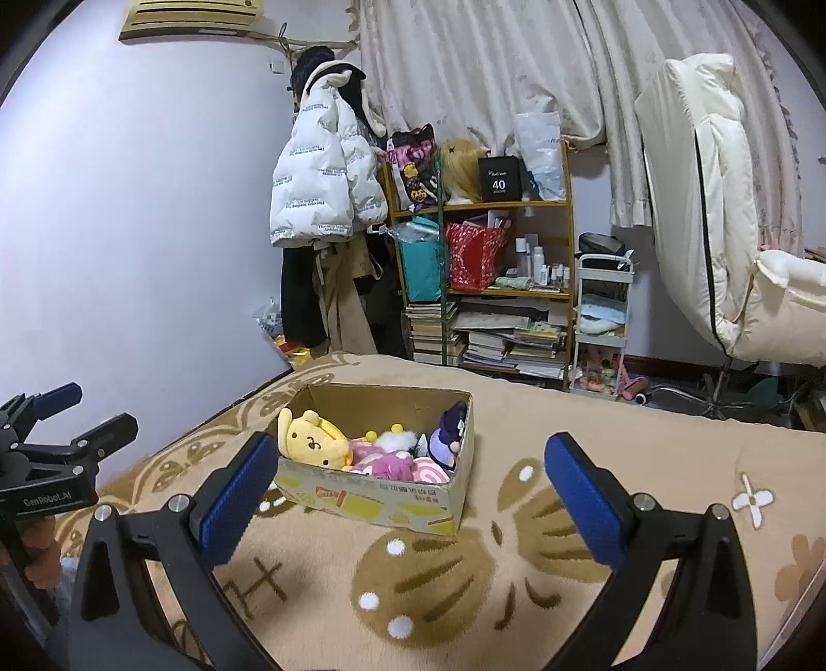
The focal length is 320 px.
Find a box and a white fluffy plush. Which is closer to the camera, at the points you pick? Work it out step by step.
Box: pixel (500, 173), depth ≈ 96.4 cm
White fluffy plush: pixel (391, 441), depth ≈ 40.8 cm
Comparison: 40.8 < 96.4
Closer to the camera: white fluffy plush
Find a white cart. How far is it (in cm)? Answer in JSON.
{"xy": [603, 275], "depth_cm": 87.2}
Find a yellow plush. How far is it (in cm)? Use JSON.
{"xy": [308, 438], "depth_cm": 33.5}
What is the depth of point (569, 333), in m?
1.051
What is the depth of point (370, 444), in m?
0.433
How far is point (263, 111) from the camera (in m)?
1.155
